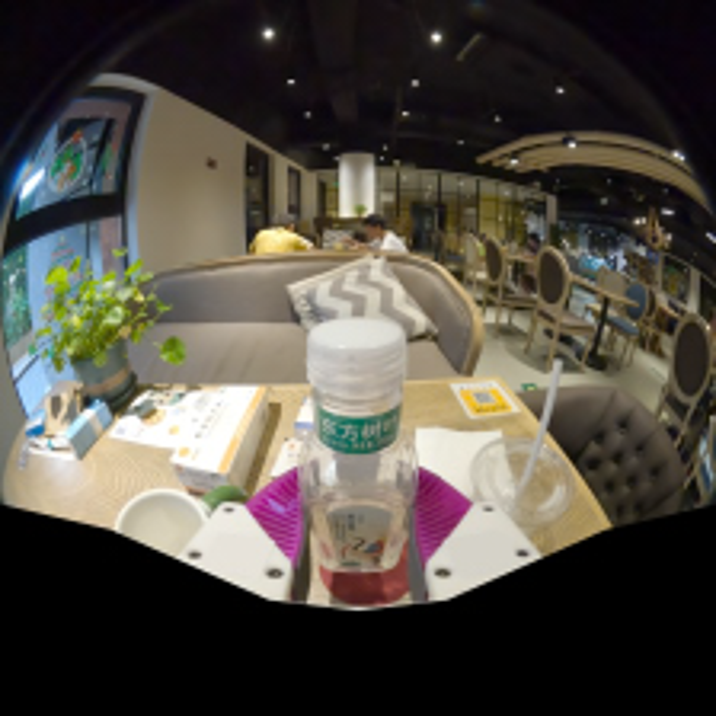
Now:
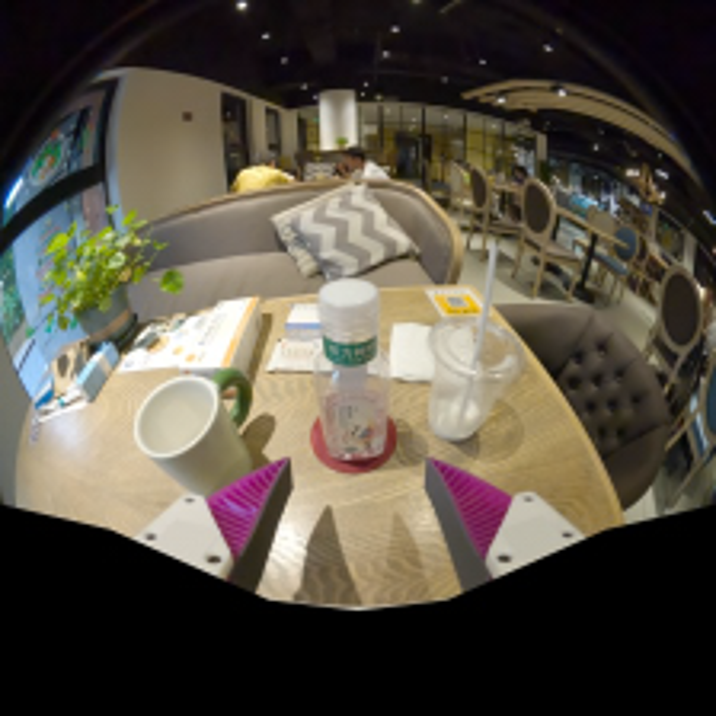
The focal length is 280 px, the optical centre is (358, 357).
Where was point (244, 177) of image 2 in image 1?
[263, 238]
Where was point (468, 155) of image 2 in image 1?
[481, 224]
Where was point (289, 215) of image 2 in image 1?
[305, 286]
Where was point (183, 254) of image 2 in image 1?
[194, 312]
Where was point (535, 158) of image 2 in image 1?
[545, 222]
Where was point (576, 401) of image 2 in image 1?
[596, 482]
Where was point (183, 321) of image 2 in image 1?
[183, 395]
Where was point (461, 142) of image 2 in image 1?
[475, 210]
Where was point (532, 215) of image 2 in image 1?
[546, 286]
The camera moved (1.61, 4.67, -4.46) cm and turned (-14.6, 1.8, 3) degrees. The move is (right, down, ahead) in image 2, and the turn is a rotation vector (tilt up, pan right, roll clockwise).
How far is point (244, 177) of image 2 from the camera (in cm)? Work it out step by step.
Same point in image 1: (263, 238)
Lens distortion: too large to triangulate
Estimated depth ≈ 170.9 cm
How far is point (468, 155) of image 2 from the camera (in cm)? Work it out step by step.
Same point in image 1: (481, 224)
Lens distortion: too large to triangulate
Estimated depth ≈ 450.8 cm
